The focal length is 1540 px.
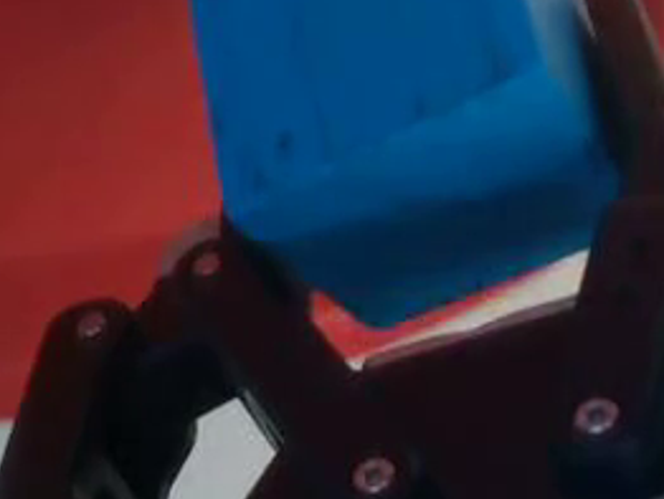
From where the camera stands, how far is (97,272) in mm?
392

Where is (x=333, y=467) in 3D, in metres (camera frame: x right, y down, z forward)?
(0.000, 0.021, 0.146)

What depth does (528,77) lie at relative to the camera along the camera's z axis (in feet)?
0.58

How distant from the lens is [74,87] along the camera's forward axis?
35.7 centimetres

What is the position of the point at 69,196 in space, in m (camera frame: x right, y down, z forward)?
(-0.065, -0.013, 0.378)

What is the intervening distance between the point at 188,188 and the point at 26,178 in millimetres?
40

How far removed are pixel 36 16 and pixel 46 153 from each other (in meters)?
0.04

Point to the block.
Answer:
(404, 67)

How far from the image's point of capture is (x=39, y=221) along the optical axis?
15.00 inches

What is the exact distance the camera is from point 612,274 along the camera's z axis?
154mm

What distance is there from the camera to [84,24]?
13.65 inches

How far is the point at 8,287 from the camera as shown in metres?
0.39

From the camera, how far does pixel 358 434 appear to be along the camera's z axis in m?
0.15
